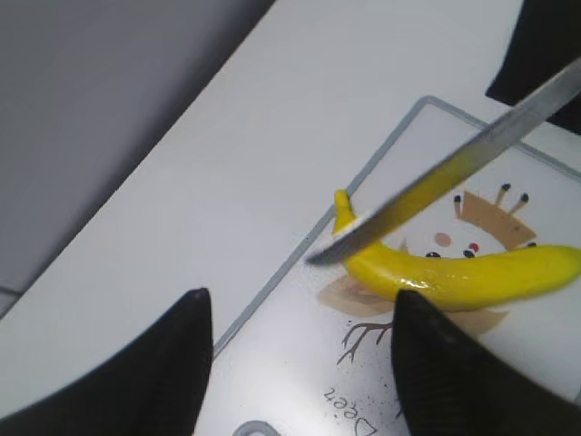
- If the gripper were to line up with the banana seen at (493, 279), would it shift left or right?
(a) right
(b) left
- a
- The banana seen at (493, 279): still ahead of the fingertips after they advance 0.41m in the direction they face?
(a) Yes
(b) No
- b
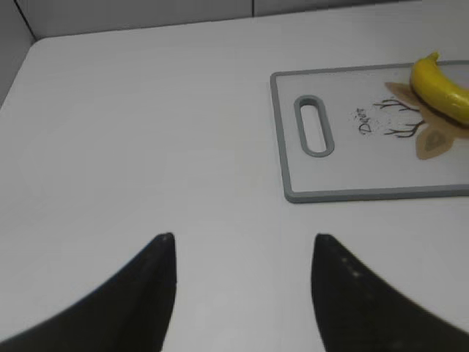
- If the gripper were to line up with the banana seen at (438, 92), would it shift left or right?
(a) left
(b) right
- b
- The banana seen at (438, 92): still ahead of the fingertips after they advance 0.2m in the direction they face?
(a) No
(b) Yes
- b
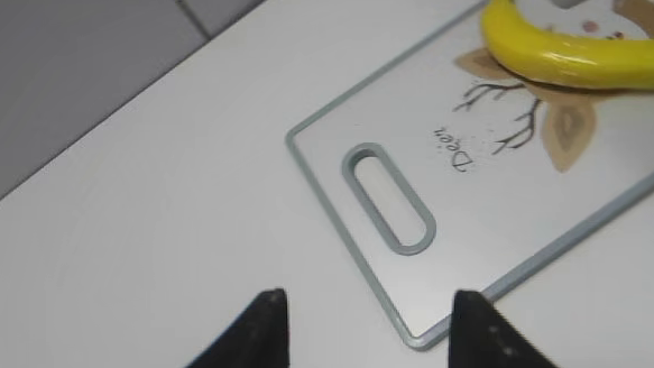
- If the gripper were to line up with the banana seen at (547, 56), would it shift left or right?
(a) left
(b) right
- b
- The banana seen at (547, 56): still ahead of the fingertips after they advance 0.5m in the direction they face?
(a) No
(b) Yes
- a
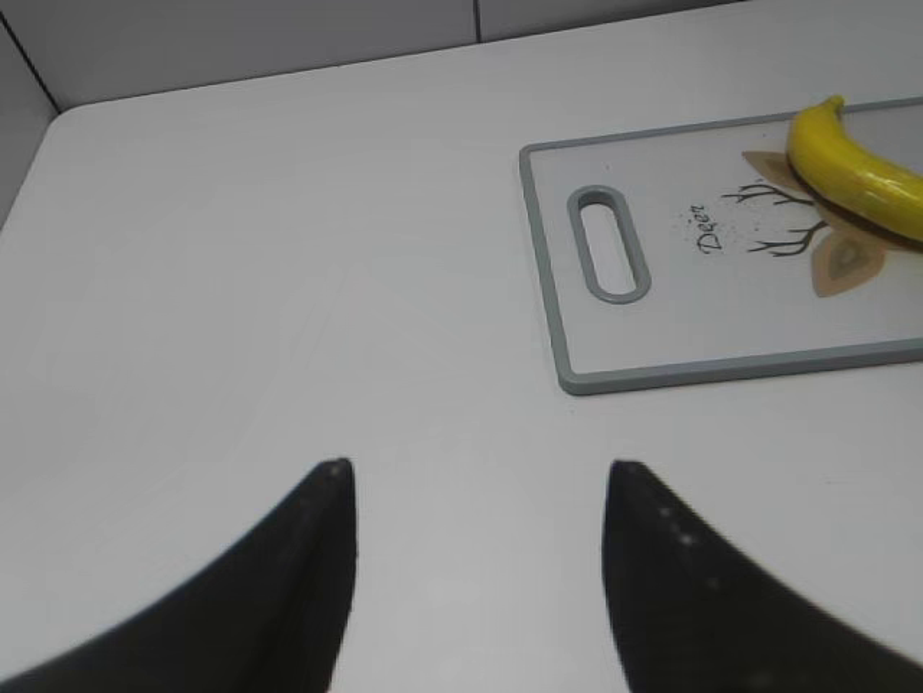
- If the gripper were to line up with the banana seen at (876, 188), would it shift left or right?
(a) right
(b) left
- a
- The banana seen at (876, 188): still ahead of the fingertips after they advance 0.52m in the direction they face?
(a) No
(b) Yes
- a
